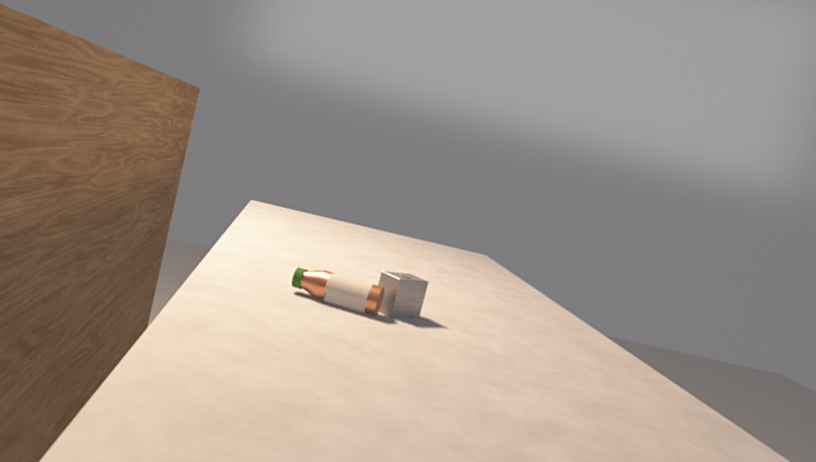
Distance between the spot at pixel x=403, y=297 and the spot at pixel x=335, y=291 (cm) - 10 cm
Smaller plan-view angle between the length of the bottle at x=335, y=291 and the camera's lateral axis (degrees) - 11 degrees
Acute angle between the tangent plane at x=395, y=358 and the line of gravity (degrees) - 90 degrees
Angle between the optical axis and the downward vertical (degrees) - 84 degrees
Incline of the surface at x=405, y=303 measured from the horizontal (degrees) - 90 degrees
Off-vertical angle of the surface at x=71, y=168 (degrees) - 0 degrees
